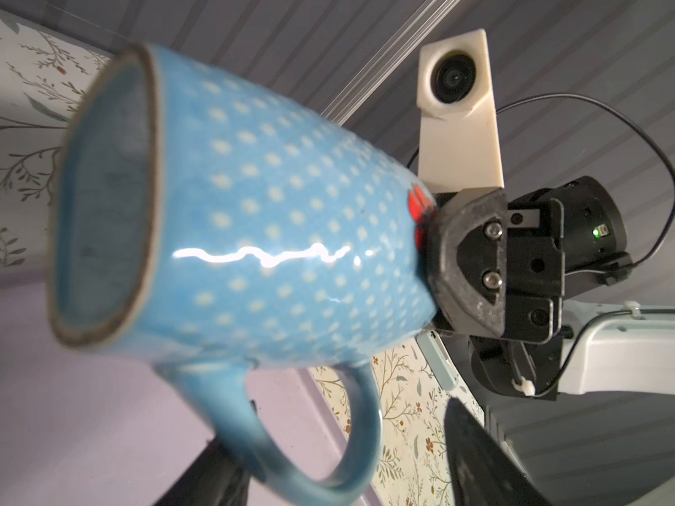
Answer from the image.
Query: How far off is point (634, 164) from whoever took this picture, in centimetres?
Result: 46.1 cm
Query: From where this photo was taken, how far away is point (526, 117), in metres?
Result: 0.524 m
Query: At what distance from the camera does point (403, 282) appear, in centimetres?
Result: 8.1 cm
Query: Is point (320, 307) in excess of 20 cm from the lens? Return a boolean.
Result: false
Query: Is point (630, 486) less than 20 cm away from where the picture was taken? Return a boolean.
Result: false
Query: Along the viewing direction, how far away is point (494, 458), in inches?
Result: 2.6 in
